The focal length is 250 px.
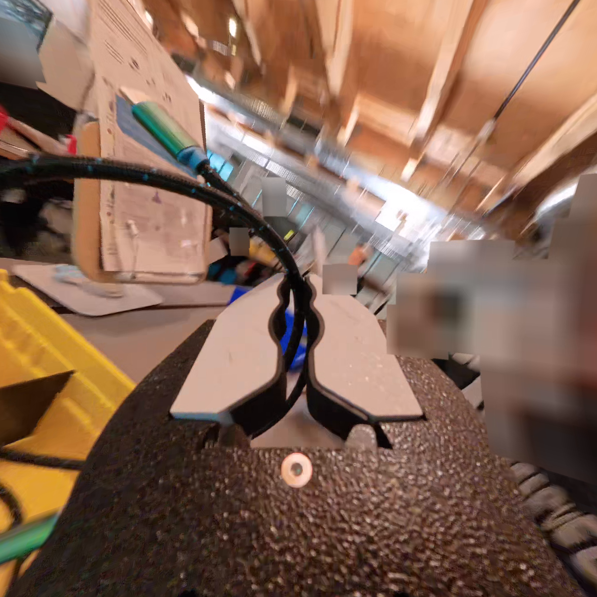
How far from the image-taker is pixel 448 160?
3785mm

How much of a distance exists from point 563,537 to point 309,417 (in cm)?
39.4

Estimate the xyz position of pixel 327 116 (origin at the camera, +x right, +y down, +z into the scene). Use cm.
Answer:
(51.9, -320.9, 442.3)

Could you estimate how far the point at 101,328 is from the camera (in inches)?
16.82

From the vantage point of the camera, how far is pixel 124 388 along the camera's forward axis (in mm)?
225

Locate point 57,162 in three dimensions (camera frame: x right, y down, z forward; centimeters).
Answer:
(-7.0, -3.9, 7.3)

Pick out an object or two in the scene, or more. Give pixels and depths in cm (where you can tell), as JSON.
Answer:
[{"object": "black braided hdmi cable", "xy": [226, 200]}, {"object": "yellow bin", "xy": [42, 342], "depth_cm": 24.4}]

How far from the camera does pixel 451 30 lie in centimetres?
192.1

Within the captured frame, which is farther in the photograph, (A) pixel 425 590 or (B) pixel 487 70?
(B) pixel 487 70

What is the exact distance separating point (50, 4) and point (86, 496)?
8.564 m

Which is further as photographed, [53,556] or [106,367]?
[106,367]

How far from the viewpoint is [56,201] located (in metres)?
2.995

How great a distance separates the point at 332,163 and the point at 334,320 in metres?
4.629

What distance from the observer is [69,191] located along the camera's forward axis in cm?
163.6

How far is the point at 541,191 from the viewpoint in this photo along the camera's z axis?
3307 millimetres

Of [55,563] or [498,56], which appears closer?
[55,563]

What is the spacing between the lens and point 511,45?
6.983 feet

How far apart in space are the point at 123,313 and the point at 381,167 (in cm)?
416.4
